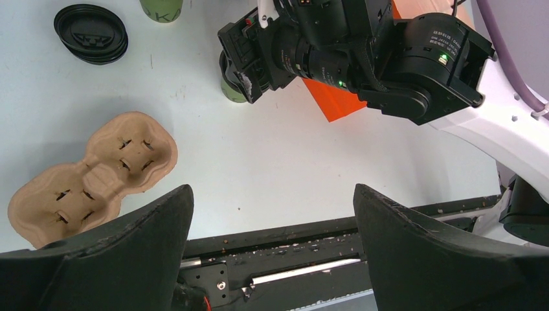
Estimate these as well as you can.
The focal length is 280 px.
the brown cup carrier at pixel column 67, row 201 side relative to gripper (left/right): left
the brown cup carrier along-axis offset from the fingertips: 122 mm
